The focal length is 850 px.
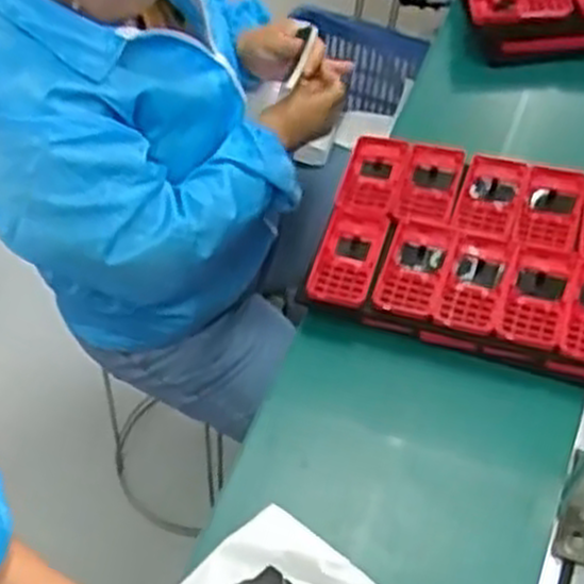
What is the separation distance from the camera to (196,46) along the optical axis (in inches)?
41.27

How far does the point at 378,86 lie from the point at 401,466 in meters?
1.41

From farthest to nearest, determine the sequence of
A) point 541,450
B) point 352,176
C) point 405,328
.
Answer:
point 352,176
point 405,328
point 541,450

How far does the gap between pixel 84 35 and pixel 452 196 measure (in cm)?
45.1

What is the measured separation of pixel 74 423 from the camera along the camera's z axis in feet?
5.48

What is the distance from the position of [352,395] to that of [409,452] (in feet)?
0.29

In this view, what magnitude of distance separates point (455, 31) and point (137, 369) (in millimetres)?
654

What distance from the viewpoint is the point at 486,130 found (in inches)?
54.57

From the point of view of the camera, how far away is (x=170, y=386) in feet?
3.91

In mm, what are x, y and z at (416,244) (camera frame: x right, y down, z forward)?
(134, -47, 1010)

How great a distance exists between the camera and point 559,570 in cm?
79.9

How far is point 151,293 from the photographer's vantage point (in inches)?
39.27

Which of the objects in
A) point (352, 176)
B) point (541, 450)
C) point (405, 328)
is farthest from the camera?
point (352, 176)

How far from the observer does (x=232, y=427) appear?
3.876 feet

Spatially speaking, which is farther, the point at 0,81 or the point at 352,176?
the point at 352,176

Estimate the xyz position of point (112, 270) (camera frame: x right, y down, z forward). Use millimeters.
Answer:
(-202, -22, 954)

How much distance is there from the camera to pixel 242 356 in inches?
47.72

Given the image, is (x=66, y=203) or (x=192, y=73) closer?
(x=66, y=203)

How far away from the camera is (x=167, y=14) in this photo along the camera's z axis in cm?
110.2

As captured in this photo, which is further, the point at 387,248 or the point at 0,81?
the point at 387,248

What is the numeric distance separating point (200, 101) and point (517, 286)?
405mm

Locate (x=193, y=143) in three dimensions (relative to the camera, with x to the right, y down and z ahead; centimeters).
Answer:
(-11.8, -16.6, 102.6)

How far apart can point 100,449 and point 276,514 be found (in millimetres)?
942
